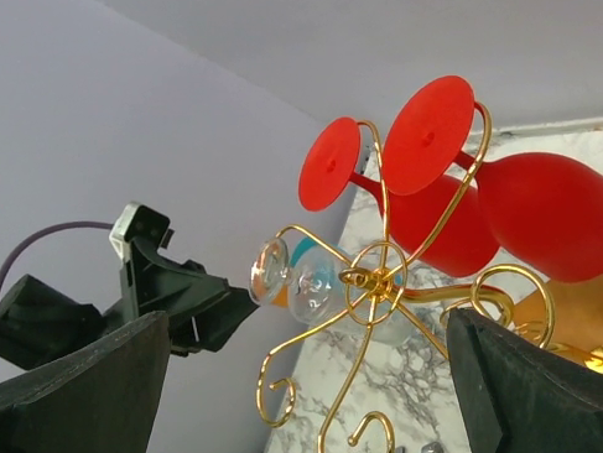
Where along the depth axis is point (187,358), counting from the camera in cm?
Estimated at 87.5 centimeters.
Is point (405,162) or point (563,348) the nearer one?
That would be point (405,162).
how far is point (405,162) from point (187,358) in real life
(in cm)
~69.6 centimeters
